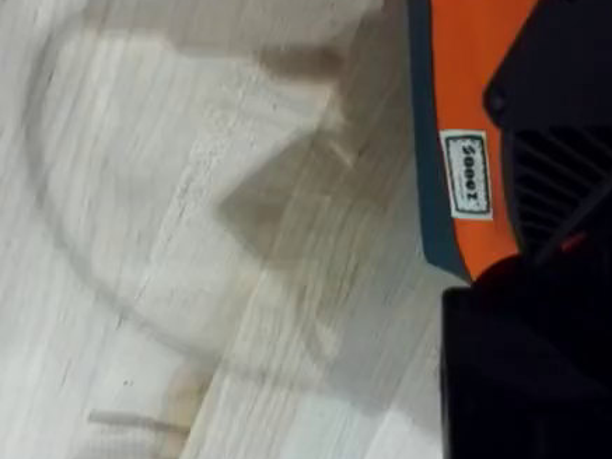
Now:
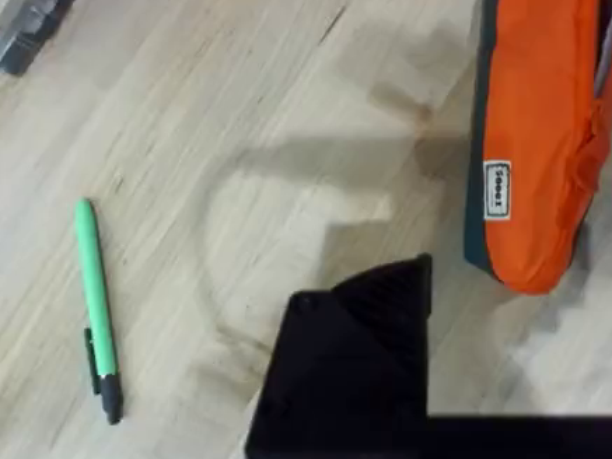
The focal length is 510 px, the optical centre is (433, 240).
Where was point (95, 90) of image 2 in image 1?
out of view
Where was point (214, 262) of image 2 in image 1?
[57, 332]
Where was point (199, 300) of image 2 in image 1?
[50, 387]
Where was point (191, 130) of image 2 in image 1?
out of view
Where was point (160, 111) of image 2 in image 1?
out of view
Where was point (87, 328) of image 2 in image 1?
out of view
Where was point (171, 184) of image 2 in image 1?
out of view
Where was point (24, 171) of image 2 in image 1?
out of view
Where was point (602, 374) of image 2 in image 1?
out of view
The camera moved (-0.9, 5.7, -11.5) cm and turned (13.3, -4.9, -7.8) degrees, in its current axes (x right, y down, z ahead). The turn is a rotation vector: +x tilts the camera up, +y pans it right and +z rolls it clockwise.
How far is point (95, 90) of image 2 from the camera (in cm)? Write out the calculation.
Same point in image 1: out of view, so can't triangulate
Depth by eye ~ 32.7 cm
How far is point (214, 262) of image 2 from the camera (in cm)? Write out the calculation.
Same point in image 1: (57, 332)
Lens distortion: small
Without the rotation = (57, 332) rotated by (-13.3, 4.9, 7.8) degrees = (85, 401)
Parallax in y = 401 - 262 = 139 px
Pixels from centre = 401 - 240 = 161 px
Depth = (focal length * move down - pixels from centre * move ahead) / parallax = (510 * 5.7 - 161 * (-11.5)) / 139 = (2907 - (-1851.5)) / 139 = 4758.5 / 139 = 34.2 cm
